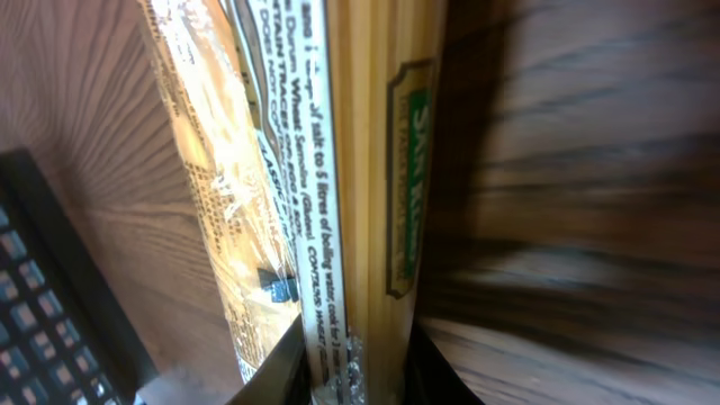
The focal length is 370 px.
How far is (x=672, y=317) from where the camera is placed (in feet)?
0.211

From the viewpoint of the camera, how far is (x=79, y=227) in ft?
1.244

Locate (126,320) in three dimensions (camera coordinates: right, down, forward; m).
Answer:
(-0.270, 0.140, 0.425)

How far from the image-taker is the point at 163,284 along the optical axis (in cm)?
26.0

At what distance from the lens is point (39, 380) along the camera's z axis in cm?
37.2

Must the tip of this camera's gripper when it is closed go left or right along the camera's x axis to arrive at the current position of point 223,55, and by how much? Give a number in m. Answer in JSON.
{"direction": "left", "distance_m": 0.038}

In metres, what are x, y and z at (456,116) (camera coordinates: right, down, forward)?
(0.021, -0.017, 0.075)

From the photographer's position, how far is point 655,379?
0.071 meters

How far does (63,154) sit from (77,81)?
0.123m

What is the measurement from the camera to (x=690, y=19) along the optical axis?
49 millimetres

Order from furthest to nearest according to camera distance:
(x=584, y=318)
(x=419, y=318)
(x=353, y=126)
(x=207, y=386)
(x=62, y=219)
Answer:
(x=62, y=219) > (x=207, y=386) > (x=419, y=318) > (x=584, y=318) > (x=353, y=126)

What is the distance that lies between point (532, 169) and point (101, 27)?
18.9 centimetres

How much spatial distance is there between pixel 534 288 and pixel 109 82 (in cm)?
20.8

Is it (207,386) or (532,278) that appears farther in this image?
(207,386)

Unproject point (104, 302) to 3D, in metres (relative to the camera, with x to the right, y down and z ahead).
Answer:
(-0.294, 0.118, 0.421)

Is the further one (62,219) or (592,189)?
(62,219)

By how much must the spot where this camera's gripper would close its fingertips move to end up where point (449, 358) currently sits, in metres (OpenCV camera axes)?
(0.027, 0.010, 0.010)

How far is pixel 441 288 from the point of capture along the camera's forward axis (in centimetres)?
9.6

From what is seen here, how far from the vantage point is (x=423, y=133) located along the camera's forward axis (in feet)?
0.199

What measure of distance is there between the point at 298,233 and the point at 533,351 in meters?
0.064

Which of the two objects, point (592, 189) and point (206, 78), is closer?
point (592, 189)

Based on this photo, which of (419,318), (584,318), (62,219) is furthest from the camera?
(62,219)

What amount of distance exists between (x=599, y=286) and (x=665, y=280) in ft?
0.034

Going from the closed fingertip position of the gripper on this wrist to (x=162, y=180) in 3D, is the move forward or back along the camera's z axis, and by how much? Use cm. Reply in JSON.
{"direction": "forward", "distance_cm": 9.2}

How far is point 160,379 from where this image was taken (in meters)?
0.430

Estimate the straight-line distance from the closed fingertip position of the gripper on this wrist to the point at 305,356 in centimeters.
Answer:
2.3

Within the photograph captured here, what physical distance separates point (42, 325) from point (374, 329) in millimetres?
475
